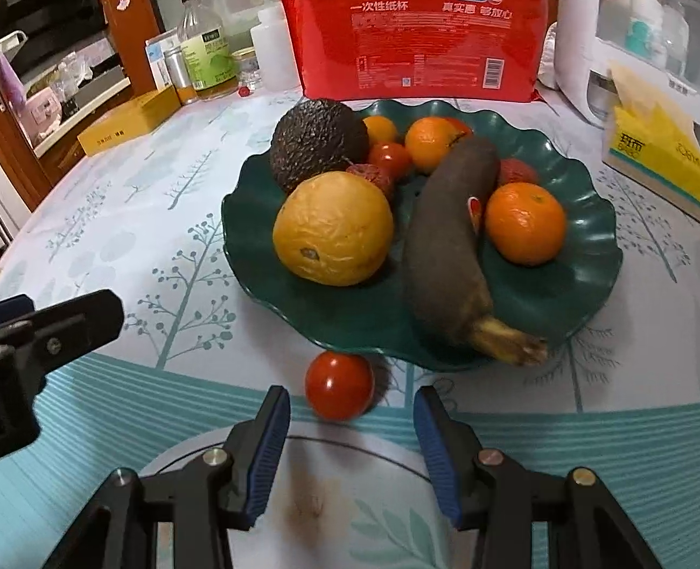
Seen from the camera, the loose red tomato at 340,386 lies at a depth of 4.5 inches.
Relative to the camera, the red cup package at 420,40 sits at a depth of 10.4 inches.
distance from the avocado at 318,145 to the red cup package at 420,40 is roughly 8.3 inches
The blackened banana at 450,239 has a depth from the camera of 5.2 inches.
